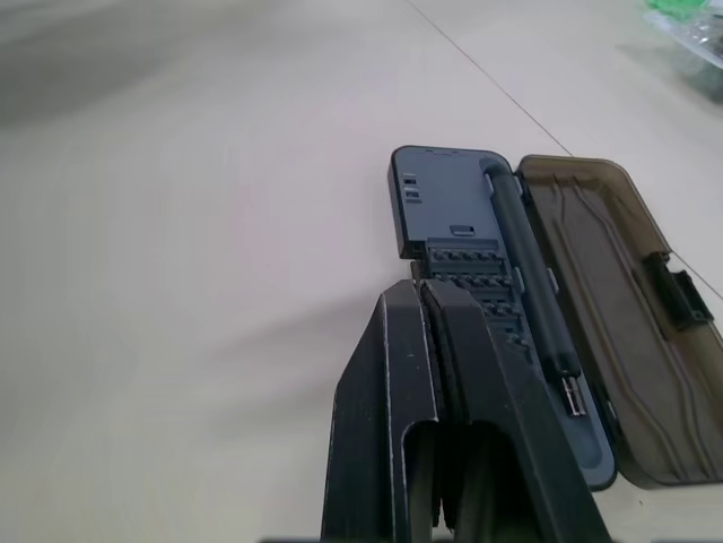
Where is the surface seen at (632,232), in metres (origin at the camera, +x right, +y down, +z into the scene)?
(0.181, -0.026, 0.293)

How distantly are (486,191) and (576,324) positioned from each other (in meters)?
0.10

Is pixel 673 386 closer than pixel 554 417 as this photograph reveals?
No

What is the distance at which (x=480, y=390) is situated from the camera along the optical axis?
0.202 feet

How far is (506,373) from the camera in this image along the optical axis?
6.4 centimetres

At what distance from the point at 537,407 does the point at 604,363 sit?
21.0cm

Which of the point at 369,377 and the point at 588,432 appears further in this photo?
the point at 588,432

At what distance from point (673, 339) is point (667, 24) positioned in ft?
1.05

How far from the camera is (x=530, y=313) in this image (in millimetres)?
231

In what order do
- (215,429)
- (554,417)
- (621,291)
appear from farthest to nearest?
(621,291), (215,429), (554,417)

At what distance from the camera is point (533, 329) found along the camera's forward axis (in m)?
0.23

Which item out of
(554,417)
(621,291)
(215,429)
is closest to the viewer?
(554,417)

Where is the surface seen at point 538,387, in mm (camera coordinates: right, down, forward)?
(26, 17, 64)

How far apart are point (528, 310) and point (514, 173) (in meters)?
0.12

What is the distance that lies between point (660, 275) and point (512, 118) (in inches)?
6.98

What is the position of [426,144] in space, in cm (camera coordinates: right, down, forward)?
(5.1, -9.5, 33.3)

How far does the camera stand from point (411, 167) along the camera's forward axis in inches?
11.23

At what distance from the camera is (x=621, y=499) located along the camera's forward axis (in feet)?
0.67

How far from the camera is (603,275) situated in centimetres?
27.3

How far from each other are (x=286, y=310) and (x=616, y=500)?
0.18 meters

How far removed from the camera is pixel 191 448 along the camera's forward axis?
0.611 ft

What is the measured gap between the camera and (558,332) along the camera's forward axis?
22.0cm

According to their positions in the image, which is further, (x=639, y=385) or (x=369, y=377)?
(x=639, y=385)
